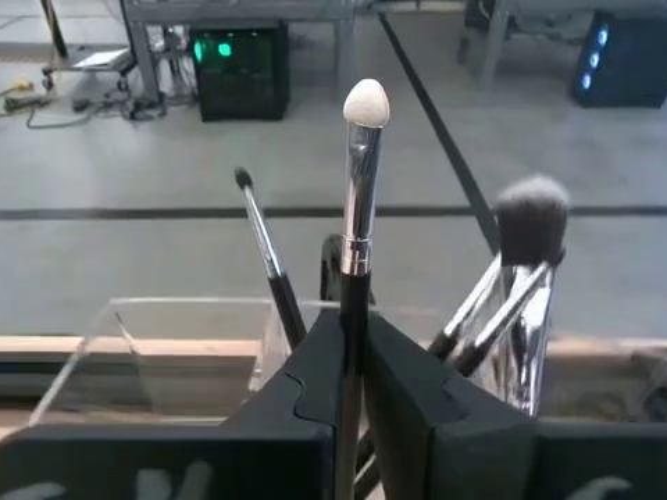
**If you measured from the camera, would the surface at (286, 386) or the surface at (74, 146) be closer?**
the surface at (286, 386)

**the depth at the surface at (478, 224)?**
1.77m

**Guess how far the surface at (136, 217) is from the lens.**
1.75m

